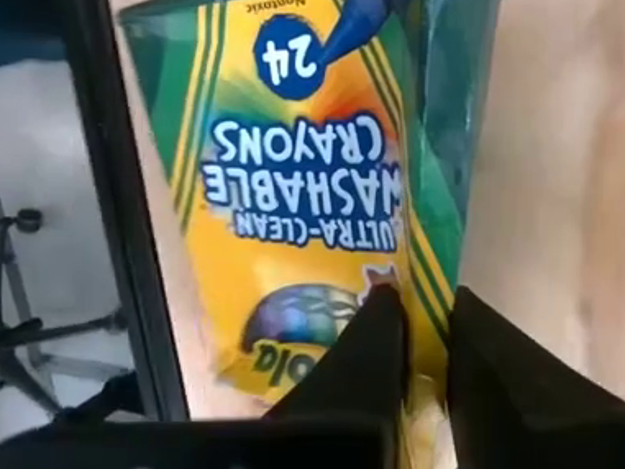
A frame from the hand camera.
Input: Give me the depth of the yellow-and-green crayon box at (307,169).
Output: 3.9 in.
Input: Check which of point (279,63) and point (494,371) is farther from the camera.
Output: Point (279,63).
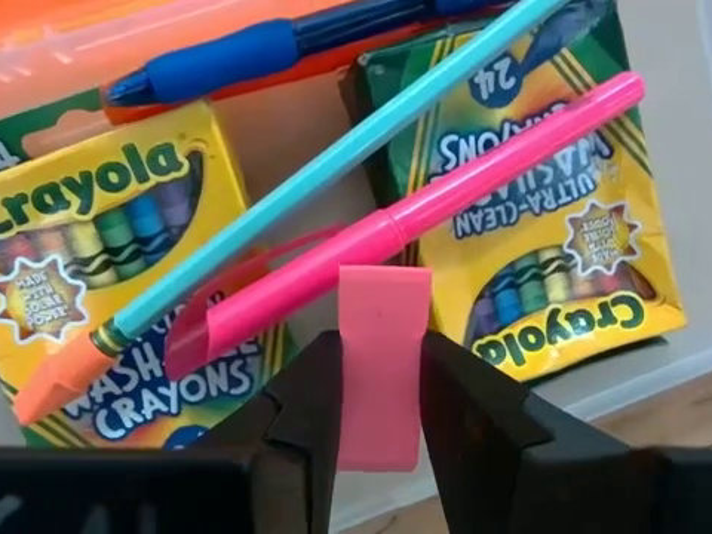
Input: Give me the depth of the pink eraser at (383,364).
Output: 4.0 in.
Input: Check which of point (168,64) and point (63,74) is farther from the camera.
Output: Point (63,74).
